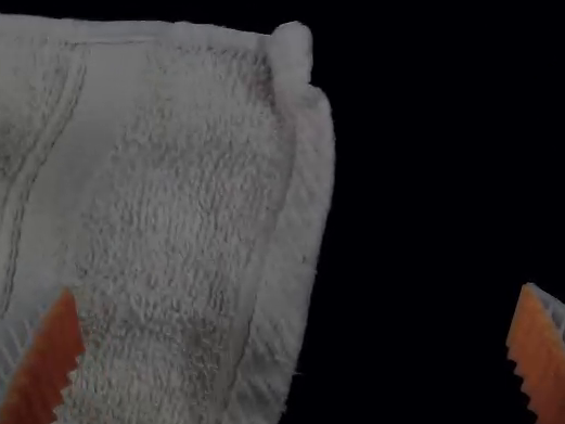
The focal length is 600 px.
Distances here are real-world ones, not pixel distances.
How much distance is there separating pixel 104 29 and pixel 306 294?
0.10 m

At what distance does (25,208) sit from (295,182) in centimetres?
7.7

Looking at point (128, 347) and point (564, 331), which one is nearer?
point (564, 331)

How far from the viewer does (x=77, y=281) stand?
15.1cm

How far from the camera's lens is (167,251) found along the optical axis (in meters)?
0.15

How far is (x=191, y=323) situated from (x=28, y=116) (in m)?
0.08

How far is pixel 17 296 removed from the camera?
0.15 m

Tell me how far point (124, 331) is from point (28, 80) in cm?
8.7

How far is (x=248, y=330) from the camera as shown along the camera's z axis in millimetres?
142

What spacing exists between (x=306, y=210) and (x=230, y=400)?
50 mm

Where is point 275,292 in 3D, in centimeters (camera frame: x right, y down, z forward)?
(-0.2, 1.9, 14.2)

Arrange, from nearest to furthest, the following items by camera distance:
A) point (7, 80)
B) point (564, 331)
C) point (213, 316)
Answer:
point (564, 331)
point (213, 316)
point (7, 80)

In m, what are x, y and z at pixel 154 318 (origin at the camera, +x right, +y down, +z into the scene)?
(-0.032, 0.027, 0.147)

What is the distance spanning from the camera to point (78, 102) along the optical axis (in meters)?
0.17

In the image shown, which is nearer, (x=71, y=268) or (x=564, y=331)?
(x=564, y=331)

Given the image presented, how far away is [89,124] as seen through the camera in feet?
0.54

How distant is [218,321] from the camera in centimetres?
14.4

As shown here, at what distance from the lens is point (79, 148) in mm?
162

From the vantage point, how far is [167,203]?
0.501 ft

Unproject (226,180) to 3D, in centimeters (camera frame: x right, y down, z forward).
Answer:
(-1.4, -0.8, 15.1)

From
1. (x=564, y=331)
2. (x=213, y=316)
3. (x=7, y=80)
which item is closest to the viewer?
(x=564, y=331)

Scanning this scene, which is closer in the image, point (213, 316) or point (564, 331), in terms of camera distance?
point (564, 331)

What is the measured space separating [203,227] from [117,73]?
5.6cm
